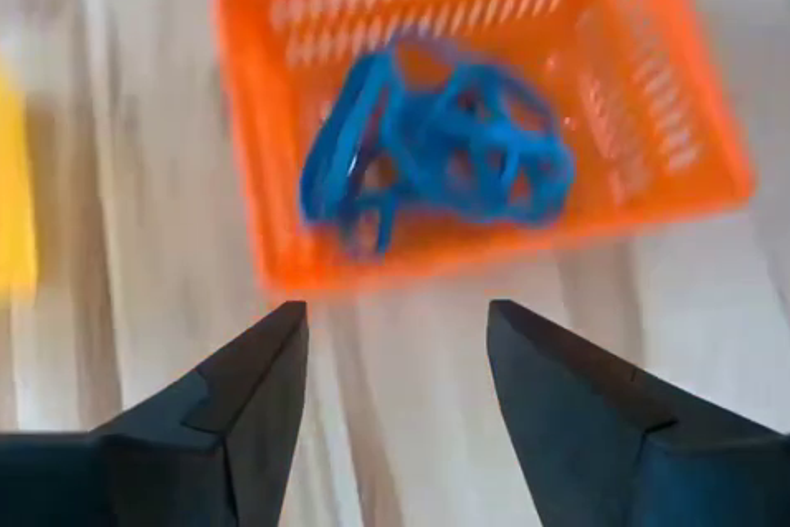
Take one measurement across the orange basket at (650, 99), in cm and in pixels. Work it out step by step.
Actual size: about 15.3 cm
Edges: (236, 142), (705, 42)
Size in the image = sqrt((705 - 236)^2 + (142 - 42)^2) = 480 px
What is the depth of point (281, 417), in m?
0.08
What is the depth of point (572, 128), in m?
0.22
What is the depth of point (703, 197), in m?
0.16
